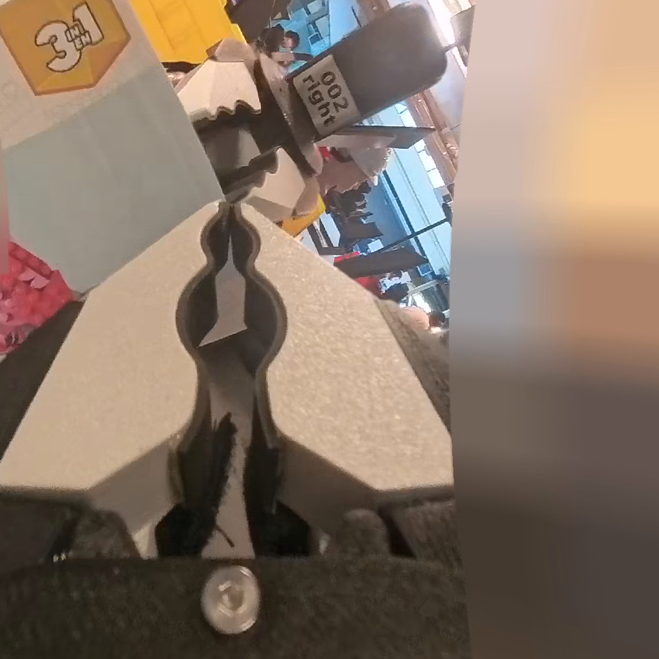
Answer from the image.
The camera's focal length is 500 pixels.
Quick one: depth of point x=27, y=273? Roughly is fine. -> About 6 inches from the camera.
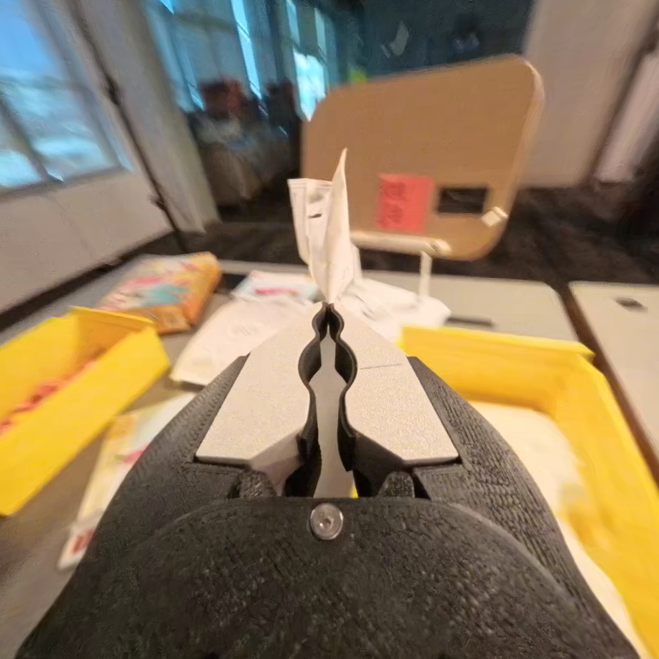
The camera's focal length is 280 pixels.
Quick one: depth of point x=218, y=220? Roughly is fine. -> About 146 inches from the camera.
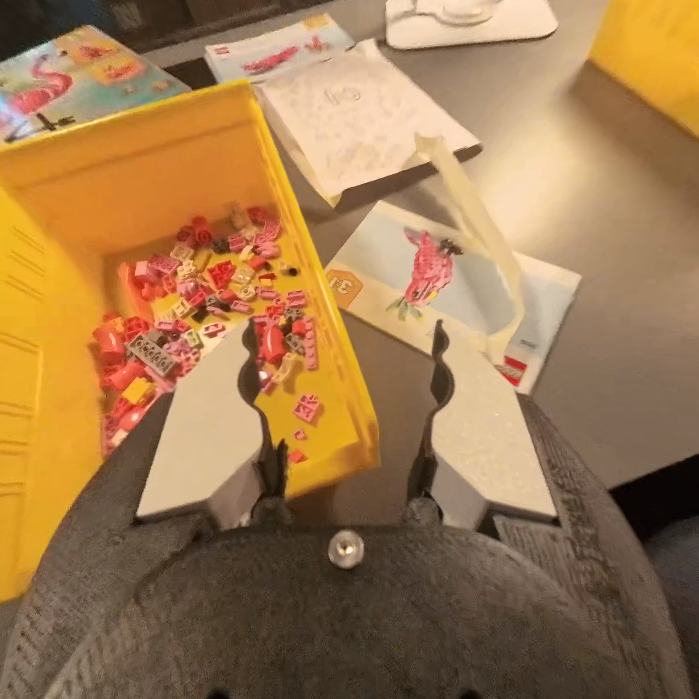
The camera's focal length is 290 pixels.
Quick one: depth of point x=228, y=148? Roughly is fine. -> About 10 inches from the camera.
